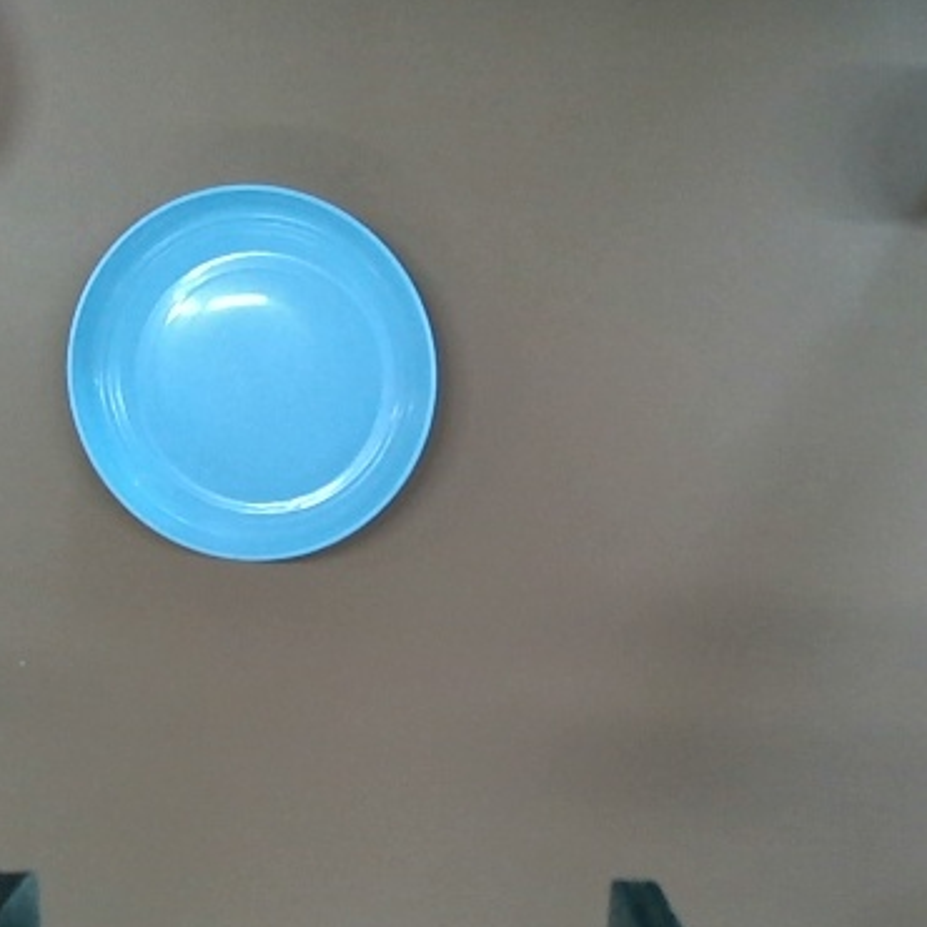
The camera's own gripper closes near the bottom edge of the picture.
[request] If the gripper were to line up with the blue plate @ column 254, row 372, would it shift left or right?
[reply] Left.
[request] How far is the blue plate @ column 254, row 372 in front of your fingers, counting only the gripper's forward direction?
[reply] 15.4 inches.
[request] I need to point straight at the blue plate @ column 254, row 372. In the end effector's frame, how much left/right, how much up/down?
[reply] Left: 2.6 inches, then up: 4.5 inches.
